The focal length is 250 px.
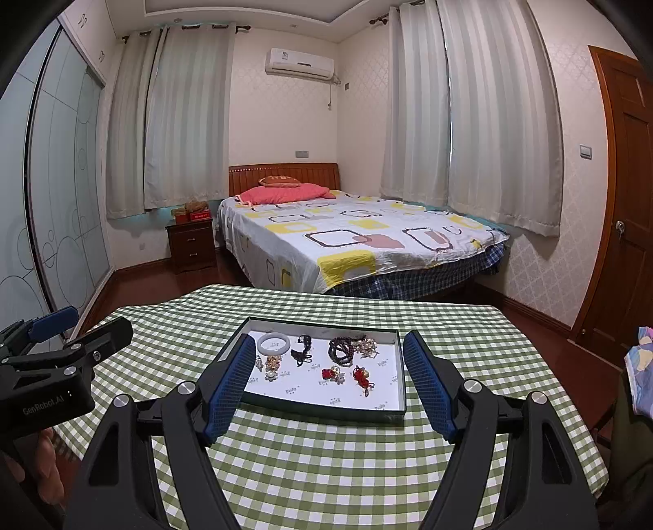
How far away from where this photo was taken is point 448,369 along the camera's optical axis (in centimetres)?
8.7

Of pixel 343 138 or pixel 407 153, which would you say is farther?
pixel 343 138

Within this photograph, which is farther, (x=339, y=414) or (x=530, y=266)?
(x=530, y=266)

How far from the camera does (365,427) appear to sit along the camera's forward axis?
316 millimetres

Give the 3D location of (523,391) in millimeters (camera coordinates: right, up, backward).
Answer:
(365, -223, -325)

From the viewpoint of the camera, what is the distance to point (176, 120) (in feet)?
5.833

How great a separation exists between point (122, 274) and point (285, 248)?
2.339 meters

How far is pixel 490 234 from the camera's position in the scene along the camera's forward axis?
4.429 feet

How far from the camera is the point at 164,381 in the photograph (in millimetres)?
366

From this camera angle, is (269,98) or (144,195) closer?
(144,195)

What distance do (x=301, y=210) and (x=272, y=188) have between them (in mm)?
732

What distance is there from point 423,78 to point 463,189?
3.468ft

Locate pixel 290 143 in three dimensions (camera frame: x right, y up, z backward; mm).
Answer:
(-471, 1529, -2652)

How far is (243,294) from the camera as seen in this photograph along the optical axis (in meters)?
0.746

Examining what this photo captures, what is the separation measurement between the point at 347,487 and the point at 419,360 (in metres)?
0.261

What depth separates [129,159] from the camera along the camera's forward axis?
1636mm

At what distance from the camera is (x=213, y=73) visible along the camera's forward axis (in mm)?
1757
